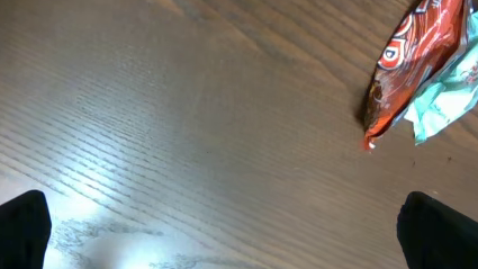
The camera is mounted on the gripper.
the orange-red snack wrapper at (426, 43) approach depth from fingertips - 22.5 centimeters
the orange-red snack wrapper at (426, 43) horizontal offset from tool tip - 17.5 centimeters right
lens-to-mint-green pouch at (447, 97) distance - 30.1 centimeters
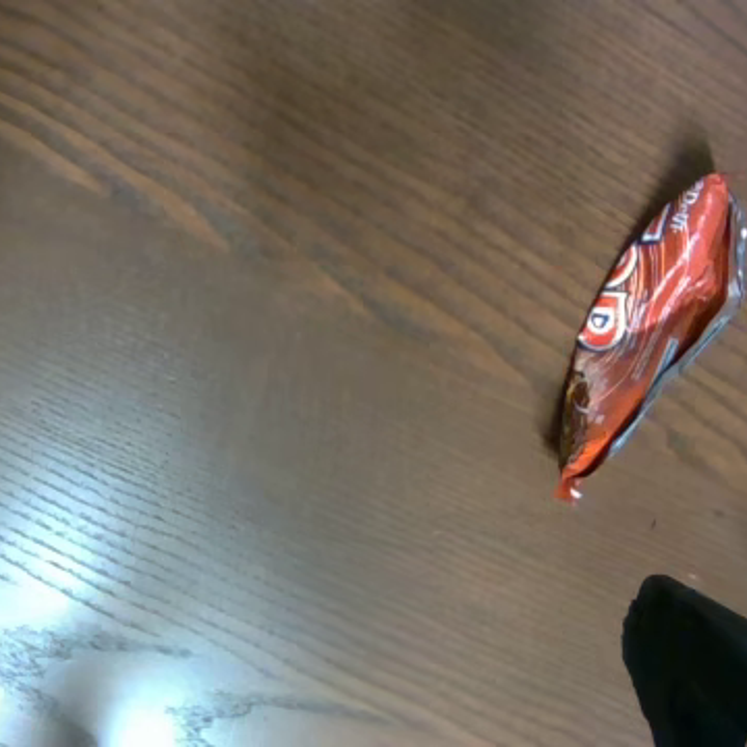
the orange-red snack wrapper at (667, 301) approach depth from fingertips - 22.7 centimeters
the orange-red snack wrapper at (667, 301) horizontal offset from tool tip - 17.2 centimeters right
